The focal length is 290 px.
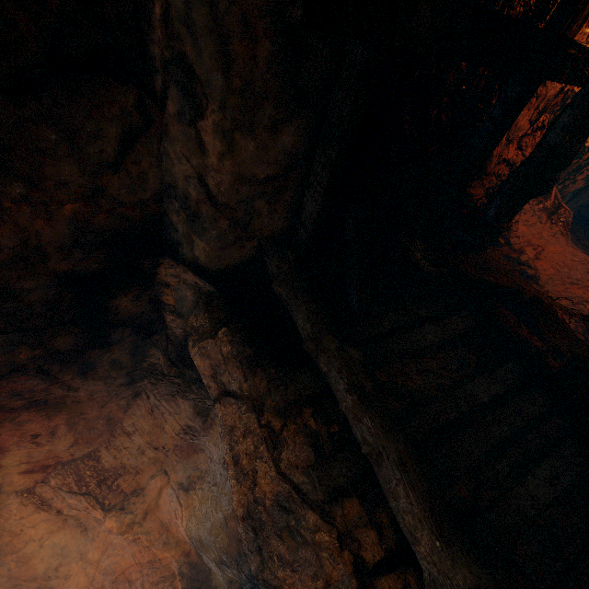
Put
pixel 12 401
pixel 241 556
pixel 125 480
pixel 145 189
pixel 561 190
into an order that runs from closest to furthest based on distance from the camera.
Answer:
pixel 145 189 → pixel 12 401 → pixel 241 556 → pixel 561 190 → pixel 125 480

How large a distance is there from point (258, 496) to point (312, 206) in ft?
8.55

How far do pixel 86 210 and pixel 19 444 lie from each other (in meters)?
5.21

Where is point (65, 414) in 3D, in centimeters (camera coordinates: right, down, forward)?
(-406, 213, 523)

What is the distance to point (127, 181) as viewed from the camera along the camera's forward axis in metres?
2.72

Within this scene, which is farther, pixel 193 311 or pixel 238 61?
pixel 193 311

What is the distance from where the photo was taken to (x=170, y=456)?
6637 mm

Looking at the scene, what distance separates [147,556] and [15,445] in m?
3.90

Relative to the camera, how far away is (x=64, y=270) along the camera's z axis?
3111mm

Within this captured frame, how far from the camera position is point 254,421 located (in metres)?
2.70

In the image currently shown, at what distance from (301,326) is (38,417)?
523cm

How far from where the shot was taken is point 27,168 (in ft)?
7.53

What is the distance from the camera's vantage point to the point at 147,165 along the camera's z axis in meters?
2.69

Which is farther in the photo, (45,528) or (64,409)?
(45,528)

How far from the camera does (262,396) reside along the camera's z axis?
2799 mm

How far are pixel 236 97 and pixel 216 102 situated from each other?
16cm

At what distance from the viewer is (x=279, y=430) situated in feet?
8.38

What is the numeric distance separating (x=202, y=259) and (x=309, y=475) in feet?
7.68

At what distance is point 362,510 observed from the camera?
212 cm

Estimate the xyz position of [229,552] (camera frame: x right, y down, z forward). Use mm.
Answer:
(-1099, 4373, 4988)

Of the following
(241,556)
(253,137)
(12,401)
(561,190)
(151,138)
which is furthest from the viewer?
(561,190)

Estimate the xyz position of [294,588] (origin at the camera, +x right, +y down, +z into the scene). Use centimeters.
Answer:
(0, 218, 219)

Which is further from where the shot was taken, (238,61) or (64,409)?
(64,409)
